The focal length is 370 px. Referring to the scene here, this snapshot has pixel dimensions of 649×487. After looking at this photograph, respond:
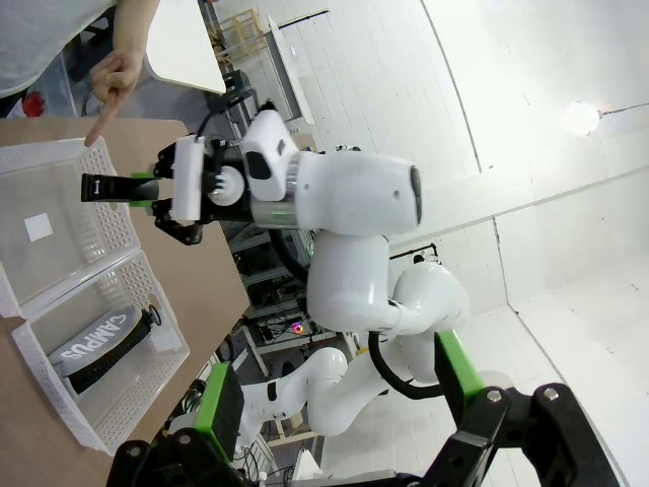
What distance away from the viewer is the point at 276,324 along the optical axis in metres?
2.913

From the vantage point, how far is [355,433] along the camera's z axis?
11.440ft

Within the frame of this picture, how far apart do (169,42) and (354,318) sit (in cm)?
110.5

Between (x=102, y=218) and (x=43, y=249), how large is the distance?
14.5 cm

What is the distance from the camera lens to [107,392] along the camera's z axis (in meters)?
0.491

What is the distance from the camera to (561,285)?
405.6 cm

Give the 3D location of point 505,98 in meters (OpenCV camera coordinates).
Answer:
(1.950, -1.641, 3.465)

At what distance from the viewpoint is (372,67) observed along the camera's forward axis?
3595mm

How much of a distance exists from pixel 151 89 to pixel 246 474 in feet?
8.487

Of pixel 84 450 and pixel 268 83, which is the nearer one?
pixel 84 450

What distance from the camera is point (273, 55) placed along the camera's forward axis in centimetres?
303.5

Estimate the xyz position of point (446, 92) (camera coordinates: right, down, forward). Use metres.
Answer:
(1.287, -1.678, 3.568)

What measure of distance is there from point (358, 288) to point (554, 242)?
14.612 ft

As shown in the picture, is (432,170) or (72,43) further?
(432,170)

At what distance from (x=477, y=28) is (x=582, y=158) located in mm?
1915

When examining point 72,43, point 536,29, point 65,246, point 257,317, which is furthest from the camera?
point 536,29

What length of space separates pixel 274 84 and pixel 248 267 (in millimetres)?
2163

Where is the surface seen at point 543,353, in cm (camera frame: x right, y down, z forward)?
(226.1, 108.4, 329.1)

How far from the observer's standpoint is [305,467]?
116.5cm

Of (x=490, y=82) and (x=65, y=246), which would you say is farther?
(x=490, y=82)

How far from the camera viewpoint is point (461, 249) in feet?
13.531

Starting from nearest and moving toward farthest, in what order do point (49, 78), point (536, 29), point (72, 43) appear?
point (49, 78)
point (72, 43)
point (536, 29)

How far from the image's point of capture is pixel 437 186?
12.912 ft
